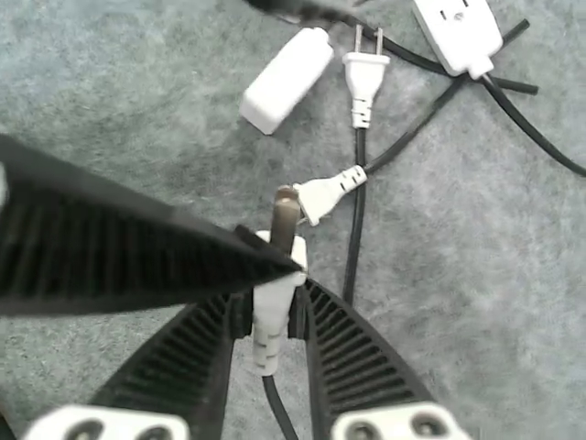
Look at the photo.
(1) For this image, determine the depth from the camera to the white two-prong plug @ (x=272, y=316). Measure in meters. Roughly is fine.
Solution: Close to 0.12 meters.
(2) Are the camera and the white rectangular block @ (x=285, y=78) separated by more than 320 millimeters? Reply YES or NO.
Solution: NO.
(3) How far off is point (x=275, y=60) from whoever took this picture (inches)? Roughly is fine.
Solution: Approximately 8 inches.
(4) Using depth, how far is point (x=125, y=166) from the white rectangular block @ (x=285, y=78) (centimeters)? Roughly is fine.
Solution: The distance is about 9 centimeters.
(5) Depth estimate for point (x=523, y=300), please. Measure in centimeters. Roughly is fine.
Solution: The camera is 25 centimeters from point (x=523, y=300).
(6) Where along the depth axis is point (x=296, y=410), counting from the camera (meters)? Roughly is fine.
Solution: 0.23 meters.
